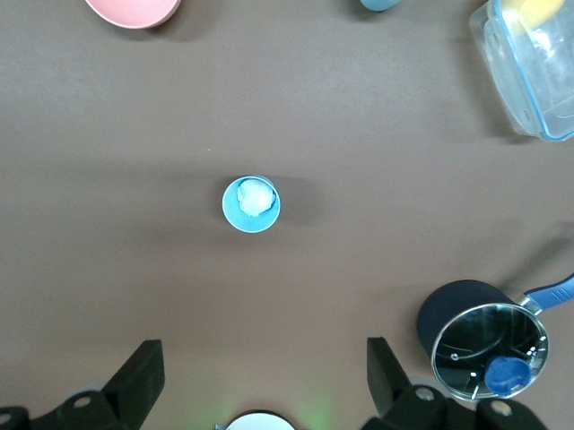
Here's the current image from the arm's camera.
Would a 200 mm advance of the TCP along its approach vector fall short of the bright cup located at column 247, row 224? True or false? True.
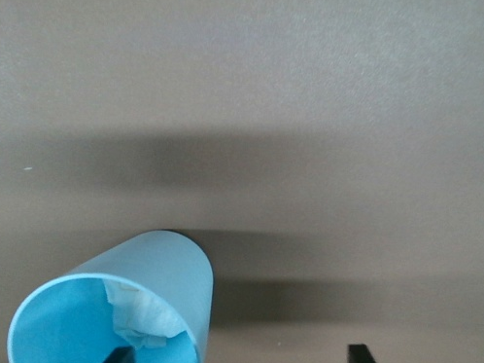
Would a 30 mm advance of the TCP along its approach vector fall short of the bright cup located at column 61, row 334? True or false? False.
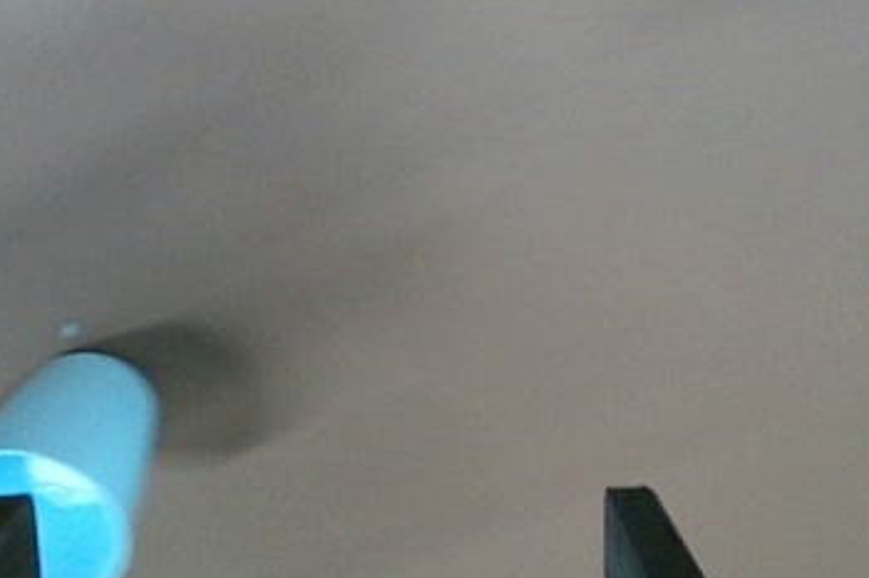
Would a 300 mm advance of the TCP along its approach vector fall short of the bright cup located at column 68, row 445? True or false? False.
